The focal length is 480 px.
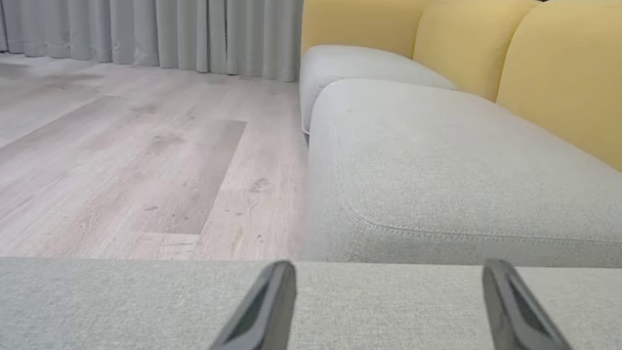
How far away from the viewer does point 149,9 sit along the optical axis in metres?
3.459

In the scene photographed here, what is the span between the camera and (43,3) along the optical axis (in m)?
3.432

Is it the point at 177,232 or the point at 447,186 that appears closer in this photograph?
the point at 447,186

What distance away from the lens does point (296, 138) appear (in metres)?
2.135

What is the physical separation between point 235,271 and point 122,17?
3.492m

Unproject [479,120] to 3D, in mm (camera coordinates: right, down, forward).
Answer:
(368, -120, 1022)

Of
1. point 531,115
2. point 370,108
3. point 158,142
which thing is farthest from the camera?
point 158,142

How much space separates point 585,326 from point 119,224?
1.150 meters

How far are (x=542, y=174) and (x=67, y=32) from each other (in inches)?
139.08

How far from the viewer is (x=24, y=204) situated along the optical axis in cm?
129.4

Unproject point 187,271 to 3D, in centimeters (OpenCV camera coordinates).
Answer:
(-8.8, 7.0, 35.6)

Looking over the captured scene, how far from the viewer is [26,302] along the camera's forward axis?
301mm

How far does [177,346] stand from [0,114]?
216.7cm

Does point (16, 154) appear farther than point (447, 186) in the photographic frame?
Yes

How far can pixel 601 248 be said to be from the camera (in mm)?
532

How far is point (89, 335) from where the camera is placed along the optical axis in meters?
0.267

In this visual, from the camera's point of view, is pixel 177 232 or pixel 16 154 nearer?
pixel 177 232

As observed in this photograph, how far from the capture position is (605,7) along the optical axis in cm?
107.8

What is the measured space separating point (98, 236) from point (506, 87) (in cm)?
124.0

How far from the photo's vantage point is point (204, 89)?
295.0 centimetres

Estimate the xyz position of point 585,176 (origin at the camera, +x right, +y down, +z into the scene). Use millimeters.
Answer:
(423, -1, 689)

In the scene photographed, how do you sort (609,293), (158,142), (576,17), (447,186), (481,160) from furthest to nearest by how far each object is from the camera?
1. (158,142)
2. (576,17)
3. (481,160)
4. (447,186)
5. (609,293)

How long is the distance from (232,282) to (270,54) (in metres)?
3.350
